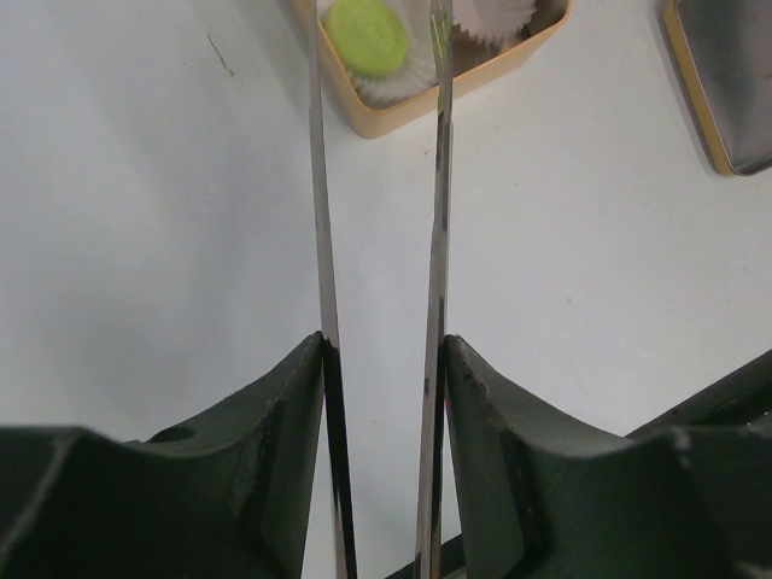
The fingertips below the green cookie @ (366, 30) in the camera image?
Yes.
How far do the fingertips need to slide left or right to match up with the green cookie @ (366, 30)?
Maybe 1.0cm to the left.
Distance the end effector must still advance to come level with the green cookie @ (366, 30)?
18.0cm along the approach axis.
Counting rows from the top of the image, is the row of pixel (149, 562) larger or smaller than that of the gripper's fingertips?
The row number is larger for pixel (149, 562).
